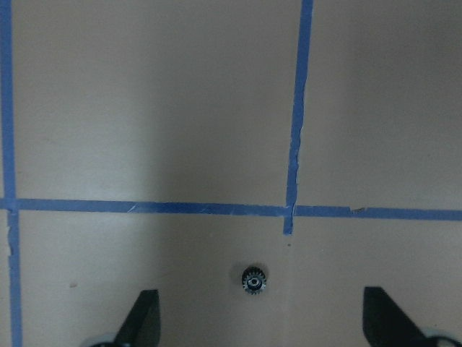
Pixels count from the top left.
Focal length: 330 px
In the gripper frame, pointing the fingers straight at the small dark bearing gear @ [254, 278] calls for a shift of 0.7 cm to the right and 4.9 cm down.
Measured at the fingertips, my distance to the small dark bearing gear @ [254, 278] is 14.2 cm.
